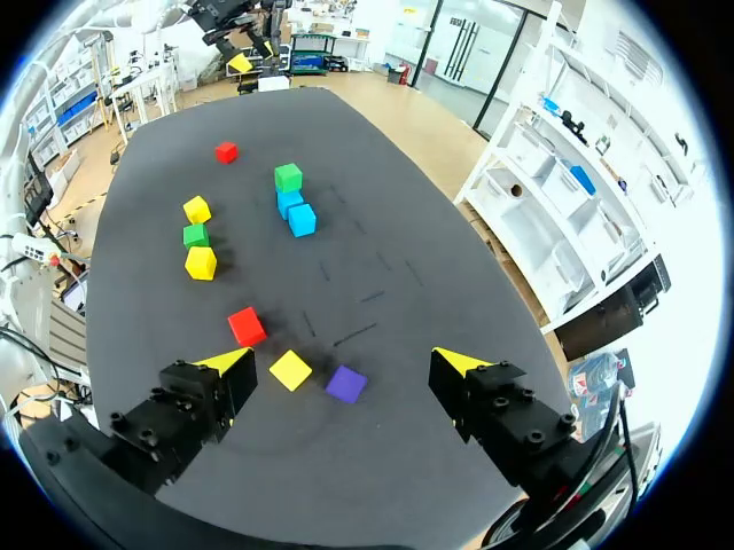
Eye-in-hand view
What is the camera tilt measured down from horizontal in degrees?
57
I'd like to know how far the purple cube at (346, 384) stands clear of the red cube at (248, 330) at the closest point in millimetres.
79
